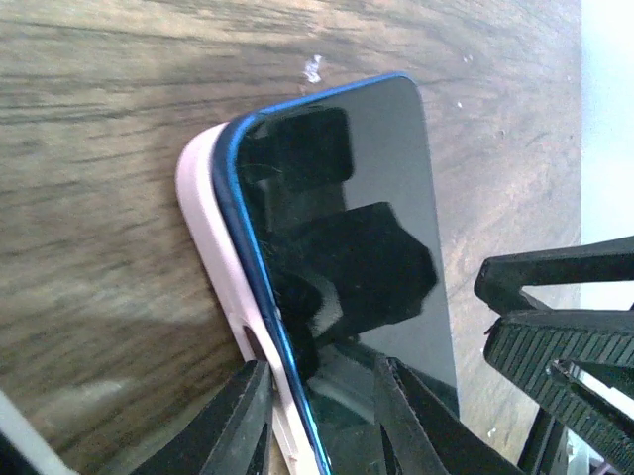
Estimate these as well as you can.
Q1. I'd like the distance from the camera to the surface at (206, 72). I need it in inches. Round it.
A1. Somewhere near 3 in.

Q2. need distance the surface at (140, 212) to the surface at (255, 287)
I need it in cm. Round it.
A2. 3 cm

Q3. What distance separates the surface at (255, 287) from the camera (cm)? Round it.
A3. Close to 8 cm.

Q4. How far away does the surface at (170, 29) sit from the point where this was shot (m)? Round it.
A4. The surface at (170, 29) sits about 0.08 m away.

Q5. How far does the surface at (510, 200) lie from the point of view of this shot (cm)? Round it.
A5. Looks like 26 cm.

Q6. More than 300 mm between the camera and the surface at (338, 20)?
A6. No.

